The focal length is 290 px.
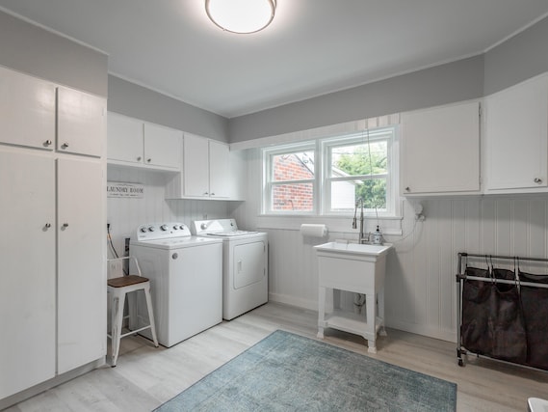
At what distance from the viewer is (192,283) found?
2762mm

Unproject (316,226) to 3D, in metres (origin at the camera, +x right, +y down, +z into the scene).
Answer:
(0.48, 0.23, 3.35)

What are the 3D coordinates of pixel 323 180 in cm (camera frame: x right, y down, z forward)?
(60, -31, 357)

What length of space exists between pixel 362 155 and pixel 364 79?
0.81 metres

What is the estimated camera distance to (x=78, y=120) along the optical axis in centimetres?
205

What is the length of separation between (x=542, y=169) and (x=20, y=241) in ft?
11.3

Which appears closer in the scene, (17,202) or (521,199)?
(17,202)

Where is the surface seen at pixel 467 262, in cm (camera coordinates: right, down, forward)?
(174, 51, 267)

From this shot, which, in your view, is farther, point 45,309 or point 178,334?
point 178,334

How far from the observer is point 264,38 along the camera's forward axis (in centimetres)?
214

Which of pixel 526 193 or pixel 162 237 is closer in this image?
pixel 526 193

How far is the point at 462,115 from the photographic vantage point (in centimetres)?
244

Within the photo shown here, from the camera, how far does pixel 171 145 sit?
3.09 m

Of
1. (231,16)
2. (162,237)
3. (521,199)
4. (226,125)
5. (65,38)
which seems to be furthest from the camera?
(226,125)

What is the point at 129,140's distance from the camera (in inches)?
106

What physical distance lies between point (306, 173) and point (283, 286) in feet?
4.91

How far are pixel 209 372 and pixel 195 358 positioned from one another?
0.85 ft

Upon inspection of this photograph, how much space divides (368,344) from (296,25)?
2.65m

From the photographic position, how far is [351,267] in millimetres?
2657

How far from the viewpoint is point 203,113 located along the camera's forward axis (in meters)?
3.58

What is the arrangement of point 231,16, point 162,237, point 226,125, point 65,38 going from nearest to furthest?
point 231,16 < point 65,38 < point 162,237 < point 226,125

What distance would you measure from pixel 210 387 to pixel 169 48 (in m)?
2.57

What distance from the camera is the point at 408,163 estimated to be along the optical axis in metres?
2.65
